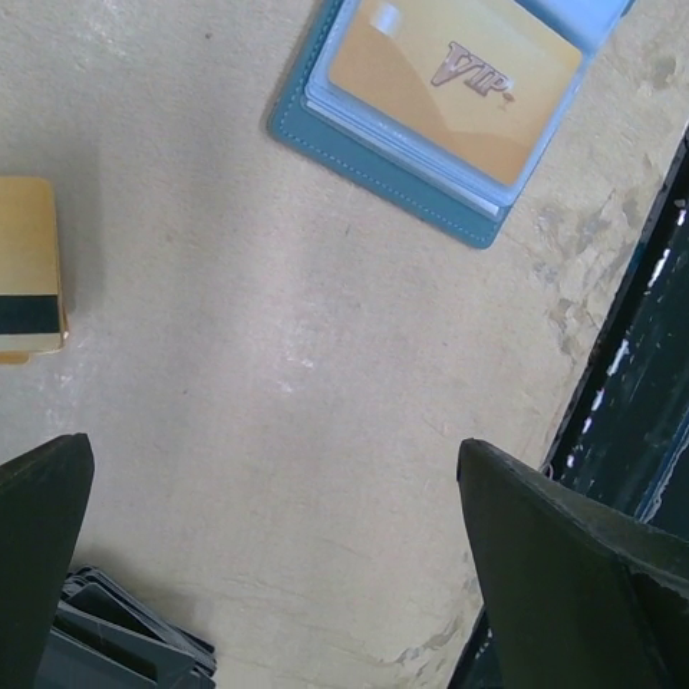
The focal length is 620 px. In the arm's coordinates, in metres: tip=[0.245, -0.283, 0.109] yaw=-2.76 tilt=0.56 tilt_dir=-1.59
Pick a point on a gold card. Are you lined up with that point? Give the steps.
Gold card: pixel (458, 65)
Spot straight below the gripper: (221, 331)
Offset right in the picture ≈ 0.084 m
Offset up in the picture ≈ 0.096 m
Picture right, in the arm's axes = (cos(yaw), sin(yaw)) = (cos(-2.76), sin(-2.76)) = (-0.928, -0.372)
Picture up, in the arm's axes = (-sin(yaw), cos(yaw)) = (0.372, -0.928)
Move = offset right · picture right + offset up · picture up = 0.084 · (-0.928, -0.372) + 0.096 · (0.372, -0.928) = (-0.042, -0.120) m
Target = tip + move = (0.245, -0.283) + (-0.042, -0.120) = (0.203, -0.403) m
Distance to move = √((-0.042)² + (-0.120)²) = 0.127 m
Lined up (within 0.02 m)? 0.127 ≥ 0.02, so no
